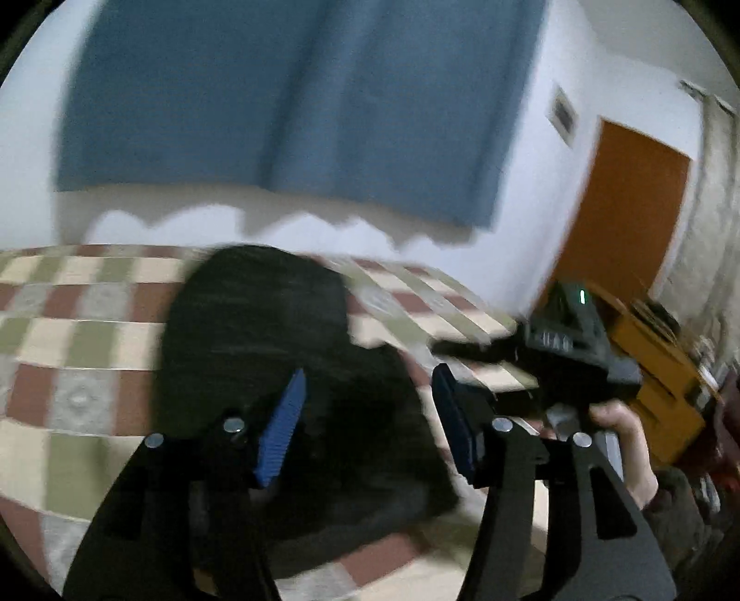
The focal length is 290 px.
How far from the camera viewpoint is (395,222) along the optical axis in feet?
3.310

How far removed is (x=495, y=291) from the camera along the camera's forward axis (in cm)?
172.5

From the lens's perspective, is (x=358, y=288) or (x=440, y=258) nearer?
(x=358, y=288)

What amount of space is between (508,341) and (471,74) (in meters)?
0.989

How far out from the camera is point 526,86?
81.7 cm

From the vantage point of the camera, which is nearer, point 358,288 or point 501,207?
point 358,288

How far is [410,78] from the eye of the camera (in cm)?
63.2

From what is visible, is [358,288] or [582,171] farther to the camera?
[582,171]

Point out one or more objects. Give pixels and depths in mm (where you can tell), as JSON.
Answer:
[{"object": "white wall", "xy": [537, 194], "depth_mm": 1476}, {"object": "orange door", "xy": [625, 208]}, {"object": "checkered bed cover", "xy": [83, 333]}, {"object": "blue curtain", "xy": [287, 102], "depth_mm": 521}, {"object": "black garment", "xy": [259, 333]}]

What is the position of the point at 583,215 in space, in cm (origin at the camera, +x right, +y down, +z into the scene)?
(174.1, -68.4, 177.6)

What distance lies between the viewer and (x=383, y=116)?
0.669m

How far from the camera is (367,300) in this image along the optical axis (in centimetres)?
65.9

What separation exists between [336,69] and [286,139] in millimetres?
216

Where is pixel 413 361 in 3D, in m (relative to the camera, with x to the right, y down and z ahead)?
(0.079, 0.112, 0.506)

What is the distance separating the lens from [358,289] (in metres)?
0.700

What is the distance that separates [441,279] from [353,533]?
2.898 ft

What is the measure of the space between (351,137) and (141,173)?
0.529m

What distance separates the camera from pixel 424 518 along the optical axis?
21.9 centimetres
